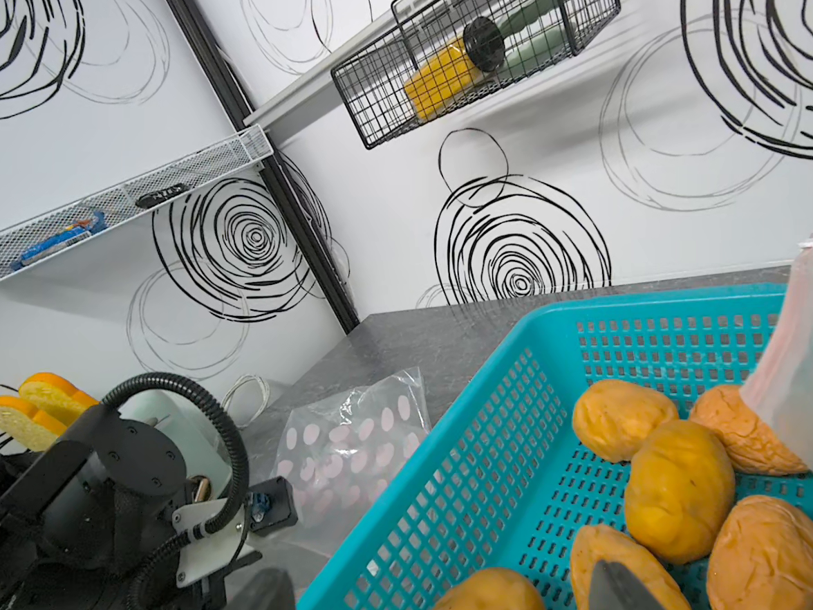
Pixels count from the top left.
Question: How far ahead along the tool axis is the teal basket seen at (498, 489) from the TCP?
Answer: 21.6 cm.

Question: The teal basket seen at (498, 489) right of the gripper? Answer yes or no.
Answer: Yes.

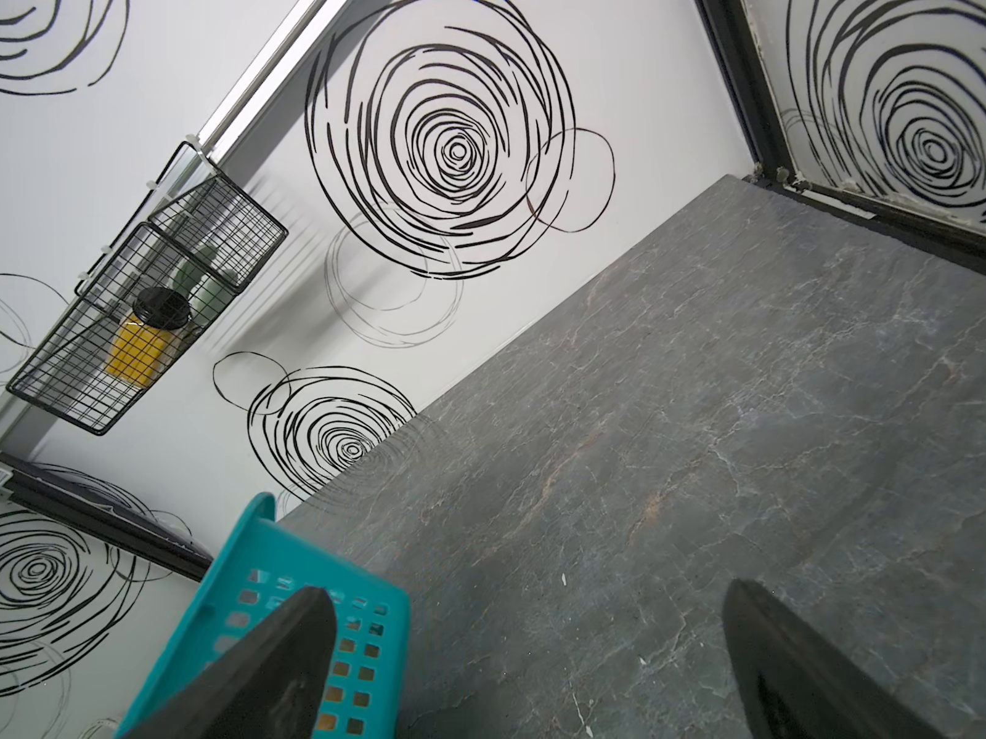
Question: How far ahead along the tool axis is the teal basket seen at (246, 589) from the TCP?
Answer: 9.8 cm.

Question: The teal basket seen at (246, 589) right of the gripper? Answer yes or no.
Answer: No.

